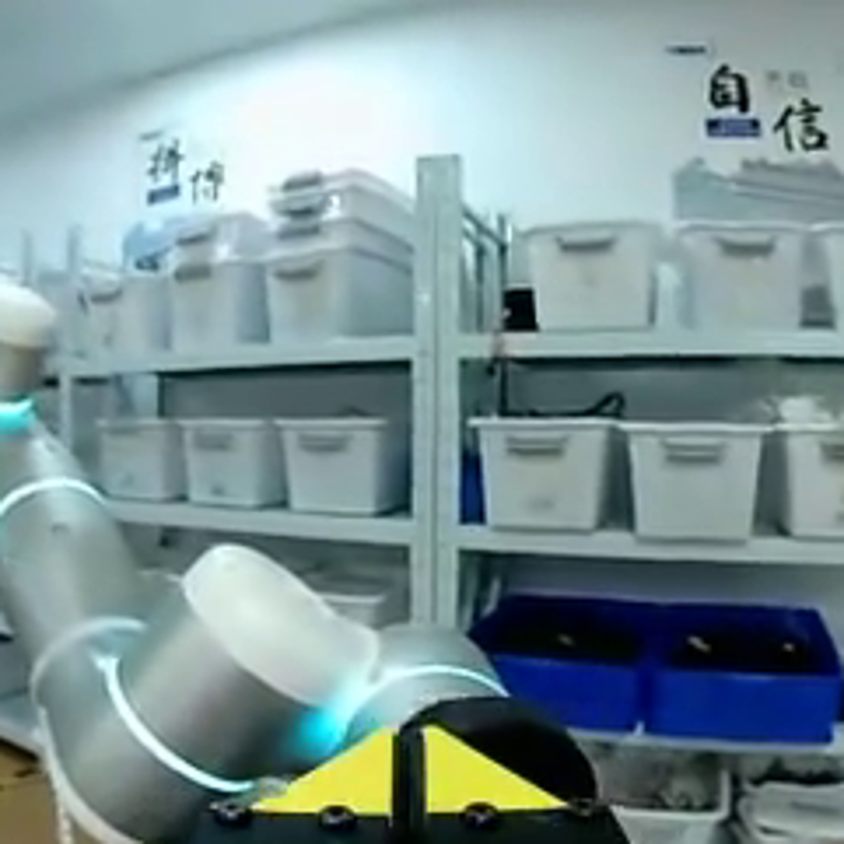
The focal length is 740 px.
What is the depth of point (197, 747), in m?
0.324
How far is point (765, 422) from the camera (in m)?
1.355
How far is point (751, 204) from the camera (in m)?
1.821
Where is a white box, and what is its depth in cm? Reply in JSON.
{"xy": [348, 464], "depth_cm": 175.0}
